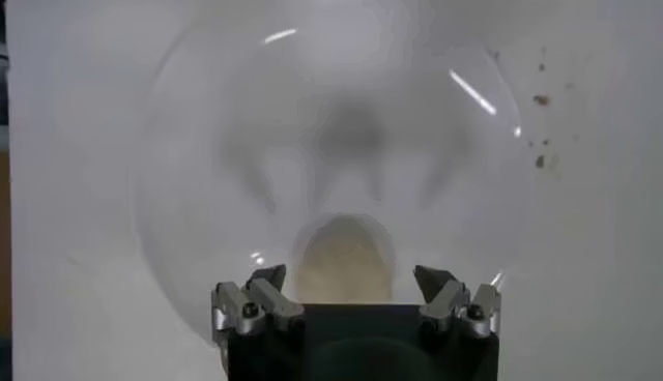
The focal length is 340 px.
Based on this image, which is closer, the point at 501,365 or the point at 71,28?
the point at 71,28

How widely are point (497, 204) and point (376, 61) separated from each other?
6.33 inches

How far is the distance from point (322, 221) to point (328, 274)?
0.05 m

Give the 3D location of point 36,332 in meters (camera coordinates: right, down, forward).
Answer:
(-0.235, 0.111, 0.265)

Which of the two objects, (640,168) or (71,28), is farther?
(640,168)

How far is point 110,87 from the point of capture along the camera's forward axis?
267mm

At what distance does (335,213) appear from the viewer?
285 millimetres

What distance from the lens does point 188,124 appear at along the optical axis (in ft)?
0.87

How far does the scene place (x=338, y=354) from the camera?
0.426ft

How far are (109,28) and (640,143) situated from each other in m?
0.47

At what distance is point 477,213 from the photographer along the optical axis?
29.5 cm

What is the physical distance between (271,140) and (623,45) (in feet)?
1.06

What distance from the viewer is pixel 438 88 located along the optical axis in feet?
0.92

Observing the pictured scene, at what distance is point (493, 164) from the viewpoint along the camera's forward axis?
0.955 ft

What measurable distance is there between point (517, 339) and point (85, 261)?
37.2cm

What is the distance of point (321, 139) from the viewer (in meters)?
0.28

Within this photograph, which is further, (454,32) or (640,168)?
(640,168)

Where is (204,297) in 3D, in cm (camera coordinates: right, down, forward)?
(-10.7, 8.6, 27.5)

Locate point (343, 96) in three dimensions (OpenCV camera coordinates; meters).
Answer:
(0.007, -0.079, 0.280)

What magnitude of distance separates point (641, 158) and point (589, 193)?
2.31 inches

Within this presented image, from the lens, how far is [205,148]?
0.884 ft
